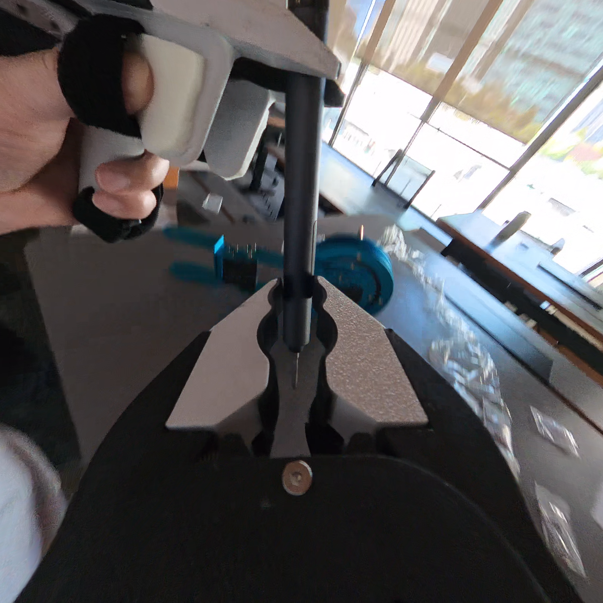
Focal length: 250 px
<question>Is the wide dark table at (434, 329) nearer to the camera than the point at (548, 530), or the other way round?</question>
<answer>The point at (548, 530)</answer>
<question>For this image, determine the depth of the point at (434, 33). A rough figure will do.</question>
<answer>2.81 metres</answer>
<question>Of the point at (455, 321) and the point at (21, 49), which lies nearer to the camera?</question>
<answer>The point at (21, 49)</answer>
